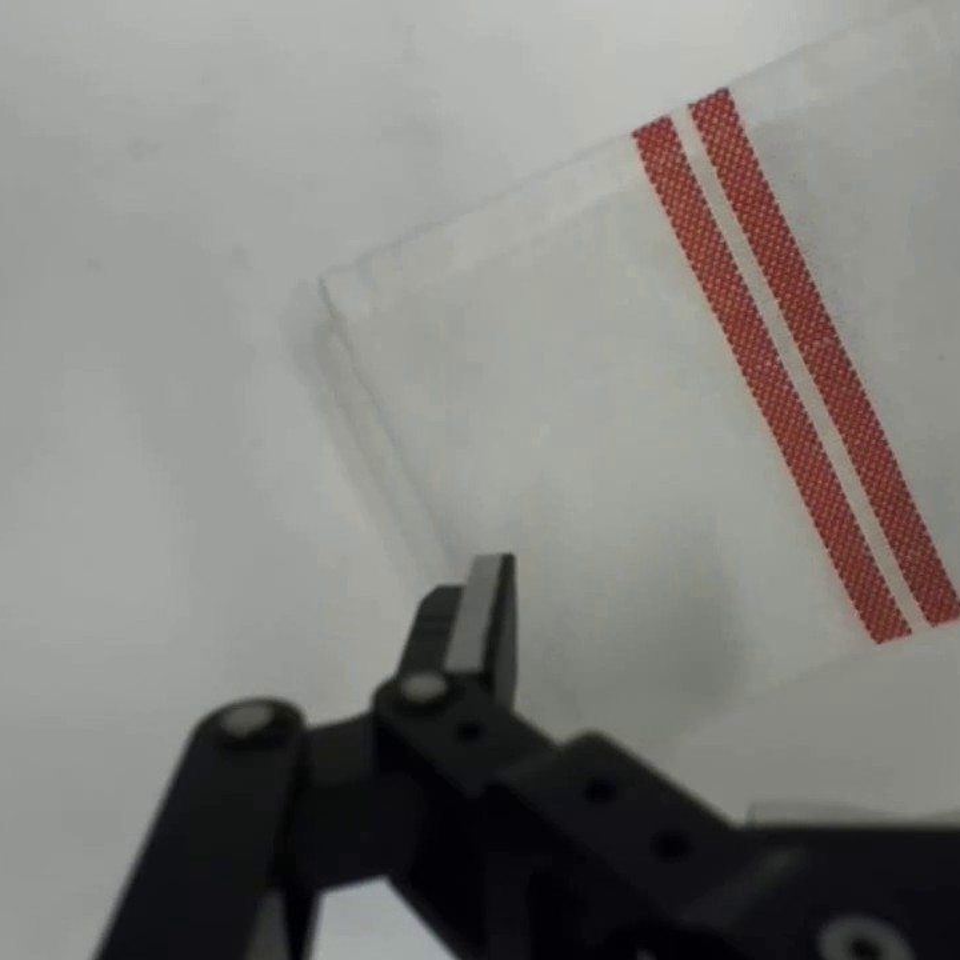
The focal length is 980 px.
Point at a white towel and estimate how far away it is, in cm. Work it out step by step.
Location: (770, 375)
Edge pixels: (639, 129), (874, 640)
Apparent size = sqrt((874 - 639)^2 + (640 - 129)^2) = 562 px
Real size ≈ 14.7 cm
Distance from the camera = focal length * real size / apparent size = 980 * 14.7 / 562 = 25.6 cm
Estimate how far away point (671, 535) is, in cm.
27.2
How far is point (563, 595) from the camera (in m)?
0.283
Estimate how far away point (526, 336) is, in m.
0.258
